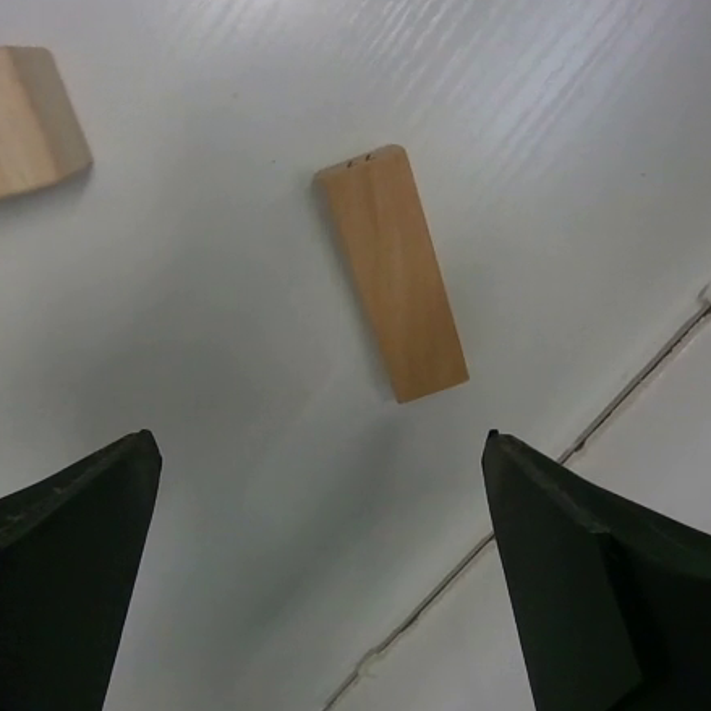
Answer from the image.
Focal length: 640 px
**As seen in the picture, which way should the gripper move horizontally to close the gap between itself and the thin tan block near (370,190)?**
Right

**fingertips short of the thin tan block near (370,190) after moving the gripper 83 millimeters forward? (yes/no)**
No

